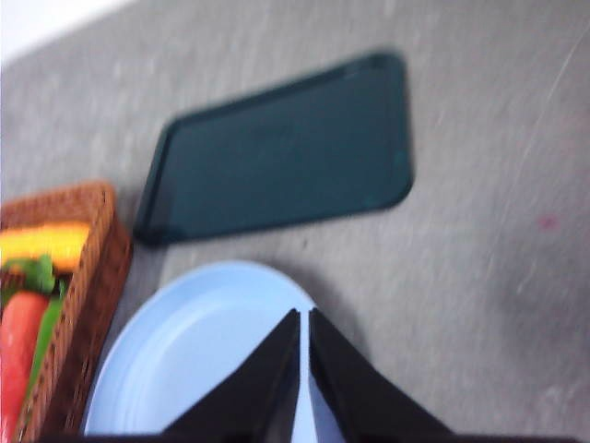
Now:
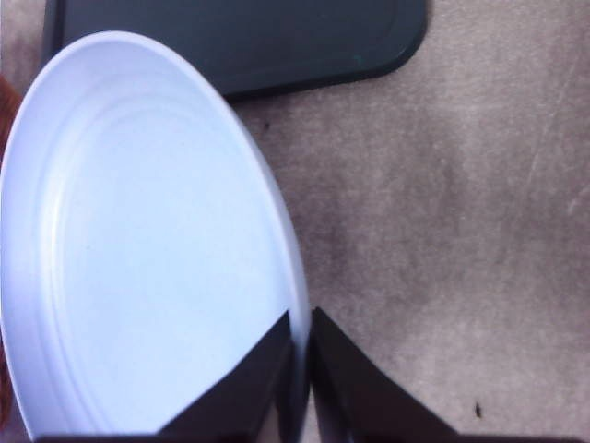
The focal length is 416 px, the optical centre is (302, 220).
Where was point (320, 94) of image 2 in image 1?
[344, 221]
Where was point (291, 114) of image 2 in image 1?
[324, 235]
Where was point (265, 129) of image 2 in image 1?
[304, 245]
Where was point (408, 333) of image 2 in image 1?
[415, 388]
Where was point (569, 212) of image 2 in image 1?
[518, 293]
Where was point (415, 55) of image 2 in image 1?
[407, 198]
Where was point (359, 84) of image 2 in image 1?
[370, 215]
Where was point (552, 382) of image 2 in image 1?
[524, 416]
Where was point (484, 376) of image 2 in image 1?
[474, 416]
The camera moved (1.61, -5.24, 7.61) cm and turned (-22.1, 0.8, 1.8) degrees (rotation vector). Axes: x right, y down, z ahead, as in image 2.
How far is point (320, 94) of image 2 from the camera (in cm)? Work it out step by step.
In image 1: (344, 221)
Lens distortion: small
Without the rotation = (344, 221) rotated by (22.1, -0.8, -1.8) degrees = (338, 51)
Disparity in y = 51 − 94 = -43 px
Pixels from centre = 51 − 220 = -169 px
Depth = (focal length × move down − pixels from centre × move ahead) ÷ disparity = (416 × (-5.24) − (-169) × 7.61) ÷ (-43) = (-2179.84 − (-1286.09)) ÷ (-43) = -893.75 ÷ (-43) = 20.8 cm
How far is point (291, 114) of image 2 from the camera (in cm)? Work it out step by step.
In image 1: (324, 235)
Lens distortion: small
Without the rotation = (324, 235) rotated by (22.1, -0.8, -1.8) degrees = (317, 68)
Disparity in y = 68 − 114 = -46 px
Pixels from centre = 68 − 220 = -152 px
Depth = (focal length × move down − pixels from centre × move ahead) ÷ disparity = (416 × (-5.24) − (-152) × 7.61) ÷ (-46) = (-2179.84 − (-1156.72)) ÷ (-46) = -1023.12 ÷ (-46) = 22.2 cm
